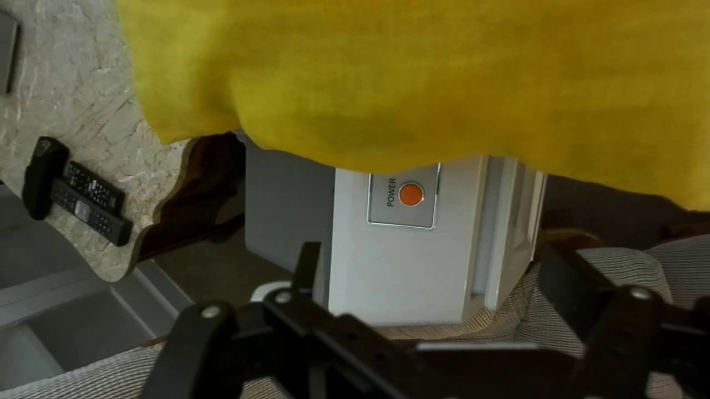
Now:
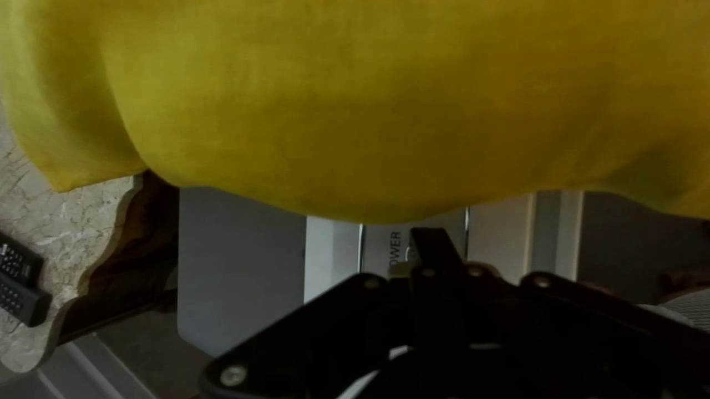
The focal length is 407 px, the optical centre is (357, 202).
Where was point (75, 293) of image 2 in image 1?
[151, 221]
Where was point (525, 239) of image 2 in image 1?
[476, 185]
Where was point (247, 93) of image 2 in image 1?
[308, 111]
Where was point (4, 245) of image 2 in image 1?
[94, 181]
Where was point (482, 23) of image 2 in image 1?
[406, 94]
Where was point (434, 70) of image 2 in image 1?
[389, 110]
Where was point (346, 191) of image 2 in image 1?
[355, 156]
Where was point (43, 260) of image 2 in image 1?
[124, 194]
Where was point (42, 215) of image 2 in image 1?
[122, 157]
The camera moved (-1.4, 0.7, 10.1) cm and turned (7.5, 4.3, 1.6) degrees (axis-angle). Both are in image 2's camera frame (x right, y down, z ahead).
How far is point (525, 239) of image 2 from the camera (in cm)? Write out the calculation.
In image 1: (476, 185)
Lens distortion: small
Without the rotation = (476, 185) rotated by (-7.5, -4.3, -1.6) degrees = (444, 235)
Disparity in x = 444 - 525 = -81 px
Pixels from centre = 444 - 357 = 87 px
Depth = (focal length * move right - pixels from centre * move ahead) / disparity = (407 * (-1.4) - 87 * 10.1) / (-81) = (-569.8 - 878.7) / (-81) = -1448.5 / (-81) = 17.9 cm
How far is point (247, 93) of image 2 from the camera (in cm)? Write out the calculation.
In image 1: (308, 111)
Lens distortion: small
Without the rotation = (308, 111) rotated by (-7.5, -4.3, -1.6) degrees = (276, 167)
Disparity in y = 167 - 93 = 74 px
Pixels from centre = 167 - 202 = -35 px
Depth = (focal length * move down - pixels from centre * move ahead) / disparity = (407 * 0.7 - (-35) * 10.1) / 74 = (284.9 - (-353.5)) / 74 = 638.4 / 74 = 8.6 cm
